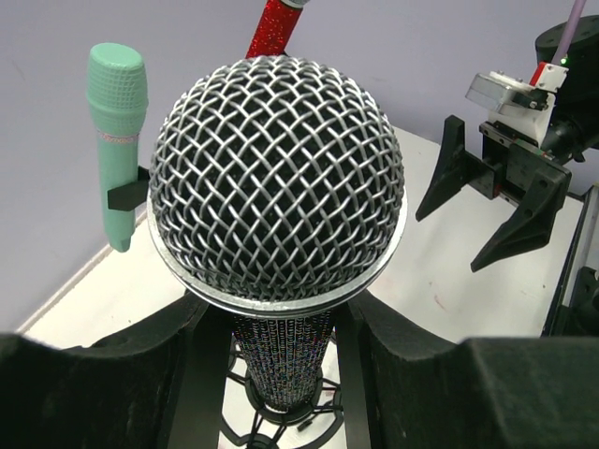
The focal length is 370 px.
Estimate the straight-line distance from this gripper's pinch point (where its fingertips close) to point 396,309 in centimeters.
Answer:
49.7

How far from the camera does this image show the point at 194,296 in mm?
107

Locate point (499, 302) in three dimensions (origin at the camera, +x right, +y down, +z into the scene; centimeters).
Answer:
(32.8, 12.2, 60.4)

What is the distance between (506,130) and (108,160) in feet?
1.235

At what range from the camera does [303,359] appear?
0.139m

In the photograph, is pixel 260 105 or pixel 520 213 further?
pixel 520 213

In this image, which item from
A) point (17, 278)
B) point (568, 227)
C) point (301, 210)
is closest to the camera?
point (301, 210)

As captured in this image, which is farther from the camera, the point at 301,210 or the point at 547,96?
the point at 547,96

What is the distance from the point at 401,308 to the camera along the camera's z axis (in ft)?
1.985

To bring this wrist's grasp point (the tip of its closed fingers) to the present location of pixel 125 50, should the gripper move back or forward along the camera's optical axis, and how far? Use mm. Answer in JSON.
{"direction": "forward", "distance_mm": 127}

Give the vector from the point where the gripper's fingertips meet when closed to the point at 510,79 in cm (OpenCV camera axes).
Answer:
(18.1, -14.3, 15.4)

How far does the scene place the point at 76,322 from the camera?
0.608 m

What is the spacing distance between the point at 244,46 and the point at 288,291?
0.824 metres

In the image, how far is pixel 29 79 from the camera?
18.27 inches

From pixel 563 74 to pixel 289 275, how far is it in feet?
1.205

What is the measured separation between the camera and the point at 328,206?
70 millimetres

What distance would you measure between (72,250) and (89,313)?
11.7 centimetres

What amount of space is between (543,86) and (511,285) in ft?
1.317

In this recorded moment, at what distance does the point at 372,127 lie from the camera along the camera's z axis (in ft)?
0.249

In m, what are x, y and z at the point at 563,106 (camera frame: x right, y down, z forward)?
(0.260, -0.122, 0.360)

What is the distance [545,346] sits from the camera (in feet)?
0.110

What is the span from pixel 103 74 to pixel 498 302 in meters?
0.626

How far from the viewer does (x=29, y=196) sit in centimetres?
53.0

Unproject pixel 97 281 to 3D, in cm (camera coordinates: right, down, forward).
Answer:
(-36.4, 9.3, 64.8)

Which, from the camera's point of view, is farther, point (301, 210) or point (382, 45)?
point (382, 45)

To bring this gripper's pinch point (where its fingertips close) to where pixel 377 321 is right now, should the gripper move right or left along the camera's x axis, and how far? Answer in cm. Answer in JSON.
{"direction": "right", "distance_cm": 2.5}

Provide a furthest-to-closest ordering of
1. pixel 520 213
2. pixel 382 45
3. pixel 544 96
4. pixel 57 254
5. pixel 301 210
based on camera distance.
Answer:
pixel 382 45
pixel 57 254
pixel 520 213
pixel 544 96
pixel 301 210
